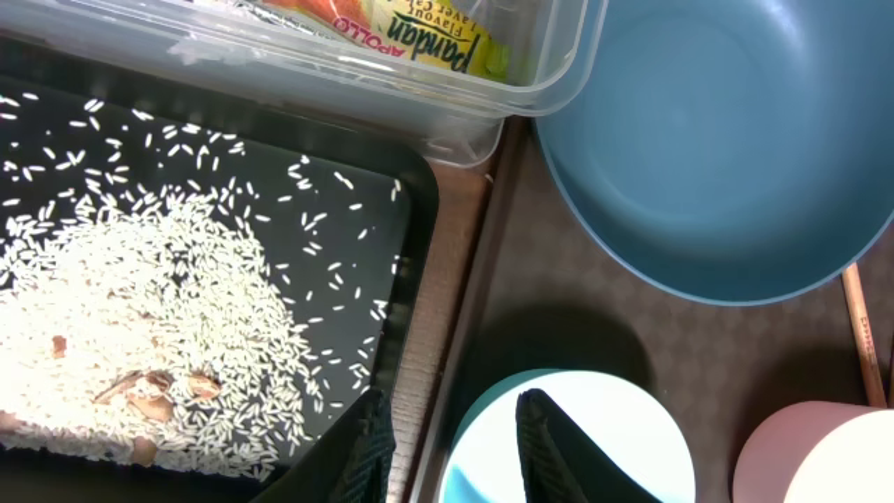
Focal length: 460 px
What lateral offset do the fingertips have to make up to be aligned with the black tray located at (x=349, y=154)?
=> Left 5.0 cm
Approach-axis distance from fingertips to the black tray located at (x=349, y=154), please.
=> Around 15.2 cm
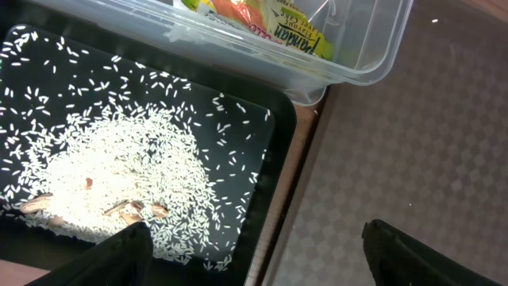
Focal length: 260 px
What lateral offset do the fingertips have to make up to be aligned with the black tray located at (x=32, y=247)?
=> Left 18.9 cm
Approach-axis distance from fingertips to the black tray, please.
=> Around 8.4 cm
